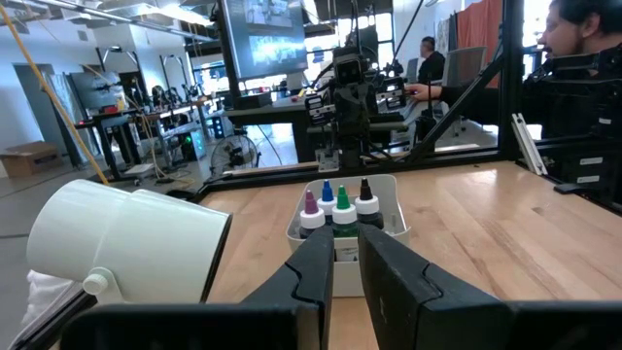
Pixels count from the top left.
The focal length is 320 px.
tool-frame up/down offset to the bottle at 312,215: 4.0 inches down
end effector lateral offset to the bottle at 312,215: 0.5 inches left
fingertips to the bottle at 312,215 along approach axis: 8.5 inches
